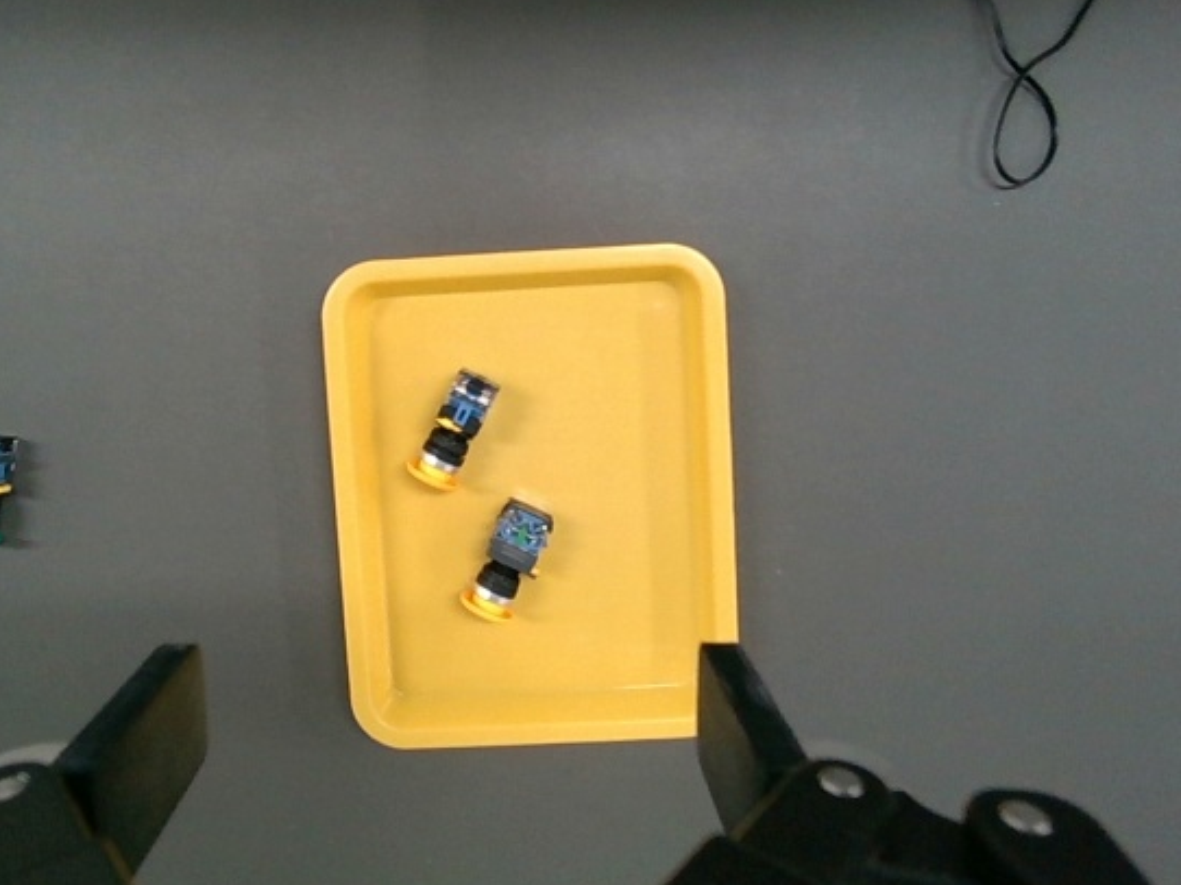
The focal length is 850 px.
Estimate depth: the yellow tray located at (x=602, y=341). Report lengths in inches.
23.1
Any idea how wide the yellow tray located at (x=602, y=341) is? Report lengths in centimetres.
26.6
